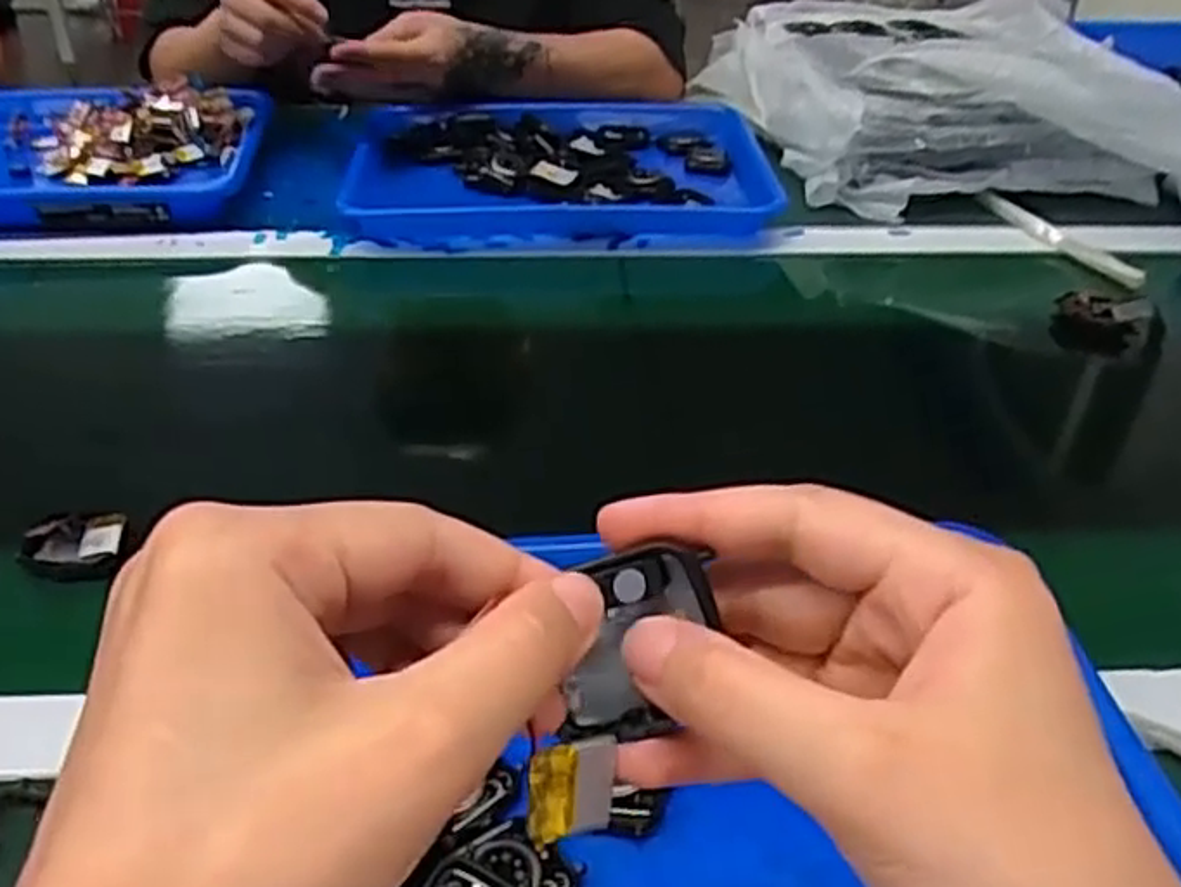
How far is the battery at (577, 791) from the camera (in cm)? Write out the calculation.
Edge pixels: (612, 736), (537, 845)
Actual size ≈ 2.6 cm
Size in pixels = sqrt((612 - 537)^2 + (845 - 736)^2) = 132 px
Focal length ≈ 1060 px
Depth = focal length * actual size / size in pixels = 1060 * 2.6 / 132 = 20.9 cm
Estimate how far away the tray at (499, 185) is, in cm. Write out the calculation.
Edge pixels: (339, 195), (784, 187)
Actual size ≈ 35.4 cm
Size in pixels = sqrt((784 - 339)^2 + (195 - 187)^2) = 445 px
Depth = focal length * actual size / size in pixels = 1060 * 35.4 / 445 = 84.3 cm
